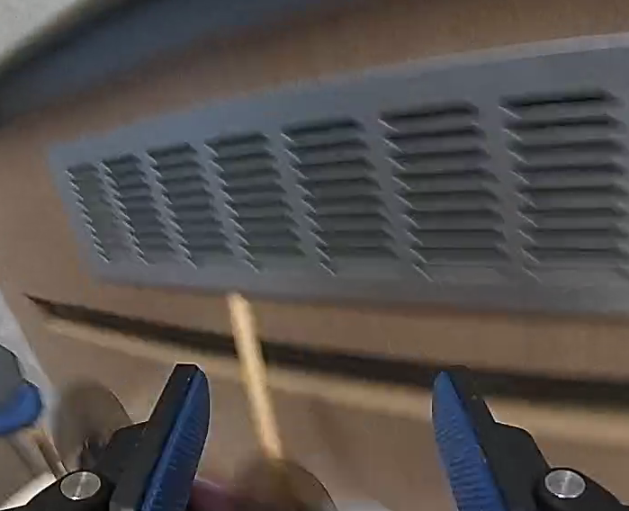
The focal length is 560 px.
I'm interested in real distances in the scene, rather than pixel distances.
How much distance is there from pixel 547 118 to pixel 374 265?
8.1 cm

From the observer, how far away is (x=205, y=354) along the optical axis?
299 mm

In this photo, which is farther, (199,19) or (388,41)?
(199,19)

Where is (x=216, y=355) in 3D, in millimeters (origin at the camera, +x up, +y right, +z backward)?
(-55, -53, -296)

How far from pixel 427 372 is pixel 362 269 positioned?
5.2 centimetres

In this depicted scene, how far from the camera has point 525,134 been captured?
141 millimetres

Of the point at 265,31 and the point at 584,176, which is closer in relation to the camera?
the point at 584,176

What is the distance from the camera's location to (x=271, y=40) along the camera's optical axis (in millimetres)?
169

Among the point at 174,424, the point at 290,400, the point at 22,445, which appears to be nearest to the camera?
the point at 174,424

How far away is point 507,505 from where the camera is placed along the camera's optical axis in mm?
75

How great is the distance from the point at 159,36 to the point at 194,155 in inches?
1.94

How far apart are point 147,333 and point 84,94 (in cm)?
15.6

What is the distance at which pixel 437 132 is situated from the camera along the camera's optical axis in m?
0.16

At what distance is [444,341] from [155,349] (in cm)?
19.7

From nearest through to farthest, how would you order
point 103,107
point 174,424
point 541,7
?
point 174,424
point 541,7
point 103,107

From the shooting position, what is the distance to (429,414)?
8.70 inches

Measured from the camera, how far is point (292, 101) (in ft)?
0.58

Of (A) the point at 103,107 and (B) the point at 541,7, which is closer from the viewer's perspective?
(B) the point at 541,7

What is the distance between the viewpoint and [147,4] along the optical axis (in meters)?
0.18

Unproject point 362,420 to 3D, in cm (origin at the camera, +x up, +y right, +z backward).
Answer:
(-7.5, 2.1, -24.3)

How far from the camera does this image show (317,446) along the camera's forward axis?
0.27 meters

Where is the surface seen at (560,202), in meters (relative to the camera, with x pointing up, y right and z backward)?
(0.014, 0.069, -0.145)

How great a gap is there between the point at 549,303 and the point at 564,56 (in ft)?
0.25
